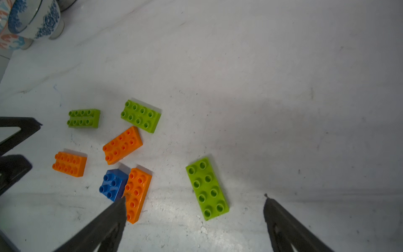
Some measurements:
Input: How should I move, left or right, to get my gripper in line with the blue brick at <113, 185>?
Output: left
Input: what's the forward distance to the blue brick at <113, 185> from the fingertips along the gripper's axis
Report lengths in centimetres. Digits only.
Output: 8.5
